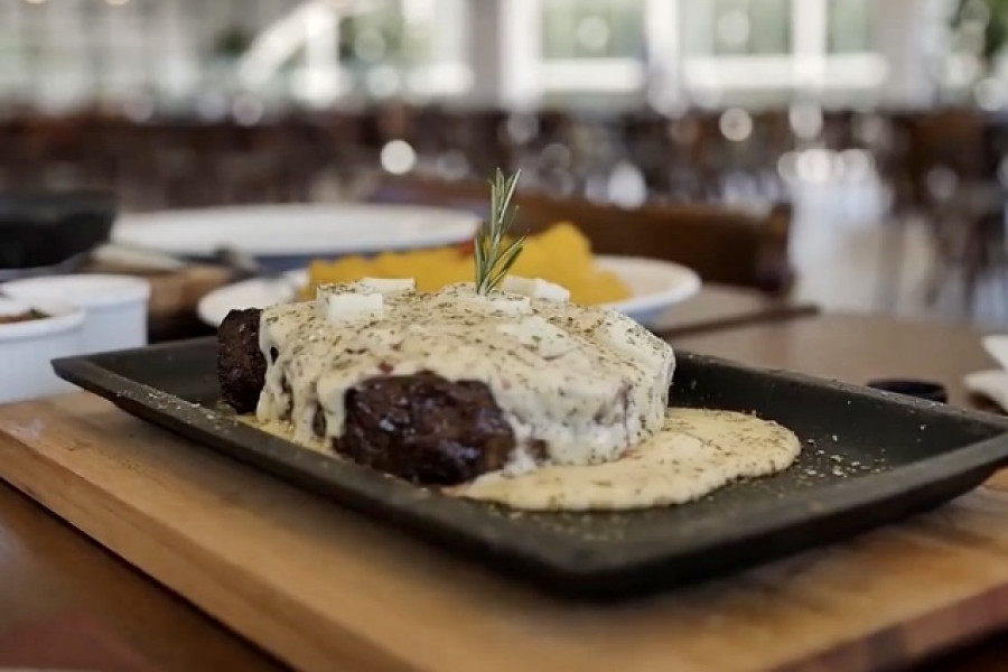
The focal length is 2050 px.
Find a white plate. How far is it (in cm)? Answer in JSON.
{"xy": [635, 272], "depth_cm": 106.1}
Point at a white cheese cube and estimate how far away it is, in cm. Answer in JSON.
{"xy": [540, 337], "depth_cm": 66.9}
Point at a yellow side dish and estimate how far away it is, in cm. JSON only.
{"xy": [458, 267], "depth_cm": 94.3}
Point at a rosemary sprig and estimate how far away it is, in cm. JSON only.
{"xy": [495, 235], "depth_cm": 77.4}
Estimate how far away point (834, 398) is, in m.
0.717
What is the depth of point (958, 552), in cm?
62.4
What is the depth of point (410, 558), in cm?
62.4
